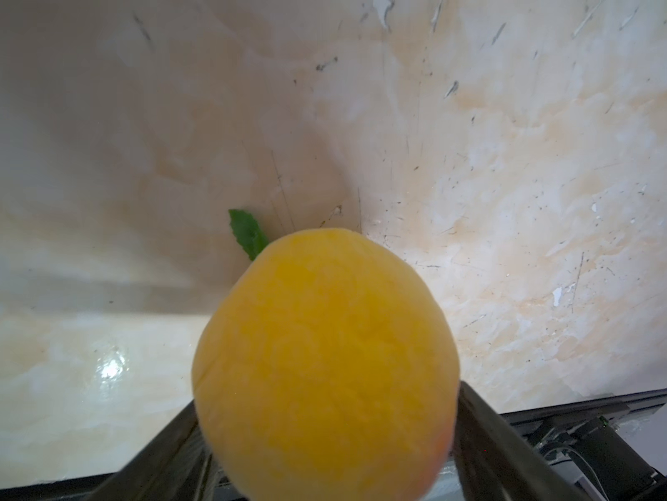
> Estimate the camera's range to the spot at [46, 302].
Approximately 0.094 meters.
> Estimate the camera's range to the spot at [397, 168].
Approximately 0.110 meters.
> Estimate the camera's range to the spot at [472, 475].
Approximately 0.083 meters.
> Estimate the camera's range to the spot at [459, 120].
Approximately 0.108 meters.
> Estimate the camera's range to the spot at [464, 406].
Approximately 0.085 meters.
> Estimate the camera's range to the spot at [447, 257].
Approximately 0.145 meters.
